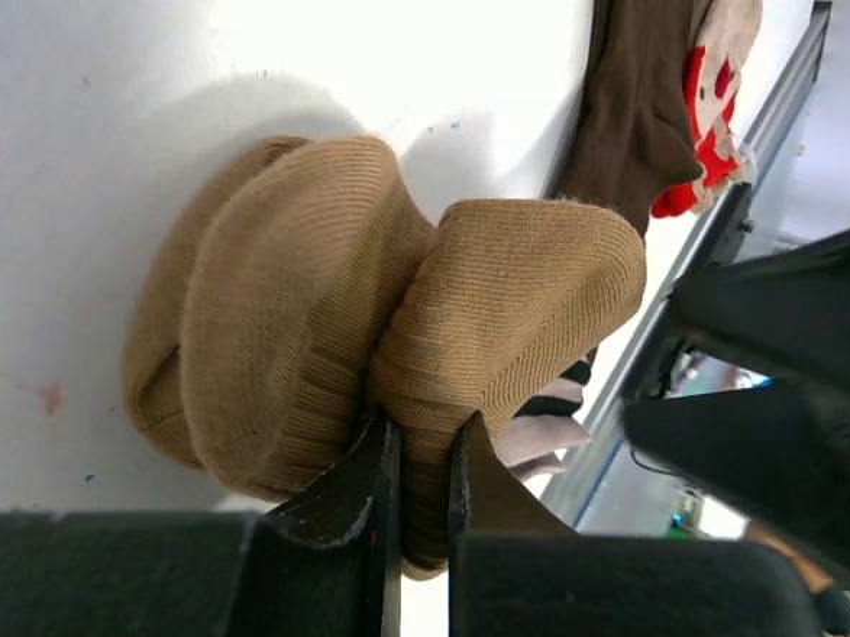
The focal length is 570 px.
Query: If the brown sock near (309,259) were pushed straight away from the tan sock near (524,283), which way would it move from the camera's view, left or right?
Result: left
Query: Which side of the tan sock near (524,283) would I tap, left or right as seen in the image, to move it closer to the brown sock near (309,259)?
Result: right
